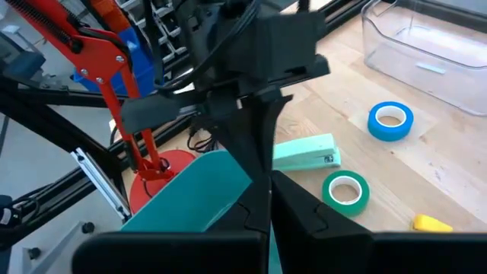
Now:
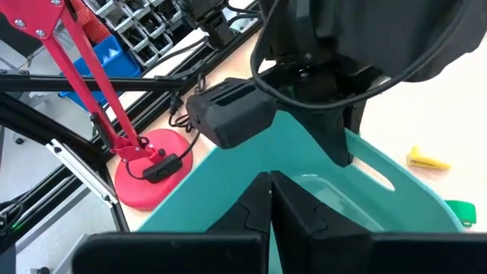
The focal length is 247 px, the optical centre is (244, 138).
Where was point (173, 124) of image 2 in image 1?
[191, 147]
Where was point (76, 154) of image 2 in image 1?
[96, 163]
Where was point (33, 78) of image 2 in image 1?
[71, 93]
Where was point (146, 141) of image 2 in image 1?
[166, 165]
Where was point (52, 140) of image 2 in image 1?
[77, 149]
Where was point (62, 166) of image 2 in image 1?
[79, 169]
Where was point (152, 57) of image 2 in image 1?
[169, 55]
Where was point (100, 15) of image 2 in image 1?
[124, 9]
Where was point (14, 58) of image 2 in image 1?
[31, 35]
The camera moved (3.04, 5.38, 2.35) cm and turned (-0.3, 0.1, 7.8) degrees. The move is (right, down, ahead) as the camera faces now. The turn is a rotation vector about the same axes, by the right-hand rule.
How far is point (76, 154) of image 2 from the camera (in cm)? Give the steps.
Same point in image 1: (96, 163)
Lens distortion: small
Corrected for the turn = (96, 163) rotated by (0.3, -0.1, -7.8) degrees = (100, 182)
Disparity in y = 182 - 154 = 28 px
Pixels from centre = 182 - 138 = 44 px
Depth = (focal length · move down - pixels from centre · move ahead) / disparity = (247 · 5.38 - 44 · 2.35) / 28 = (1328.86 - 103.4) / 28 = 1225.46 / 28 = 43.8 cm
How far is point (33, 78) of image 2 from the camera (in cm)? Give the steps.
Same point in image 1: (71, 93)
Lens distortion: small
Corrected for the turn = (71, 93) rotated by (0.3, -0.1, -7.8) degrees = (66, 116)
Disparity in y = 116 - 78 = 38 px
Pixels from centre = 116 - 138 = -22 px
Depth = (focal length · move down - pixels from centre · move ahead) / disparity = (247 · 5.38 - (-22) · 2.35) / 38 = (1328.86 - (-51.7)) / 38 = 1380.56 / 38 = 36.3 cm
